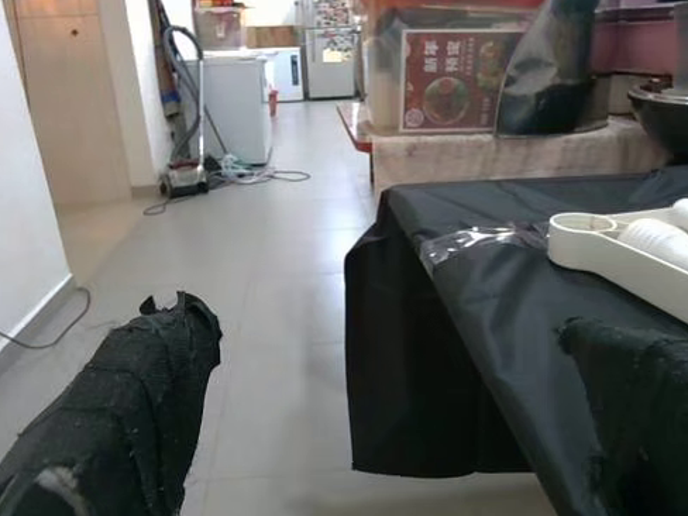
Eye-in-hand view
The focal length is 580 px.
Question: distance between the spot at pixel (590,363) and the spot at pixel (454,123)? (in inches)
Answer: 37.6 inches.

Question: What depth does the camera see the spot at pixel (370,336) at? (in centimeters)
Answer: 78.5 centimeters.

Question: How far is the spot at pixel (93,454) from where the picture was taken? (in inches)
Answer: 2.4 inches.

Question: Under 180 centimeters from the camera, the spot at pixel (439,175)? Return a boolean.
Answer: True

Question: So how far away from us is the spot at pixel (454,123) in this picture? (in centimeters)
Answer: 100.1 centimeters.

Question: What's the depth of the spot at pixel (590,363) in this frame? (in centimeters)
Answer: 9.3 centimeters.

